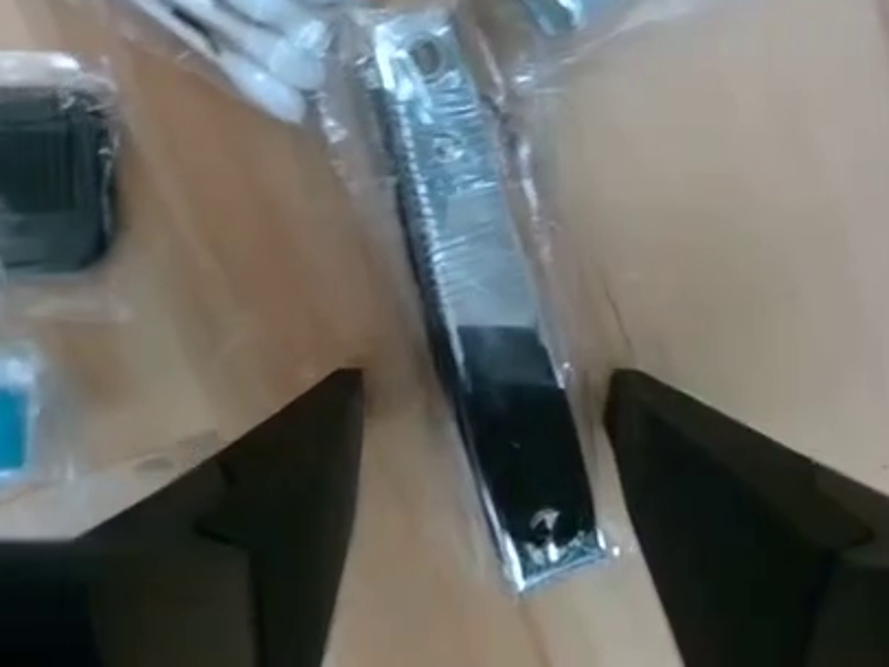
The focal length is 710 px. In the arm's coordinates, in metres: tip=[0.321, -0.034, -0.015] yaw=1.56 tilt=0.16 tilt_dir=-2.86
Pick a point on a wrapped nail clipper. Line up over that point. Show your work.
Wrapped nail clipper: pixel (477, 349)
Where the gripper would land: (490, 397)
Gap right in the image ≈ -0.003 m
Gap up in the image ≈ 0.010 m
Image right, in the arm's axes = (cos(yaw), sin(yaw)) = (cos(1.56), sin(1.56)) = (0.011, 1.000)
Image up, in the arm's axes = (-sin(yaw), cos(yaw)) = (-1.000, 0.011)
Move = gap right · image right + gap up · image up = -0.003 · (0.011, 1.000) + 0.010 · (-1.000, 0.011) = (-0.010, -0.003) m
New position = tip + move = (0.321, -0.034) + (-0.010, -0.003) = (0.311, -0.037) m
Length of the move = √((-0.010)² + (-0.003)²) = 0.010 m
Lined up to begin with (within 0.02 m)? 0.010 < 0.02, so yes
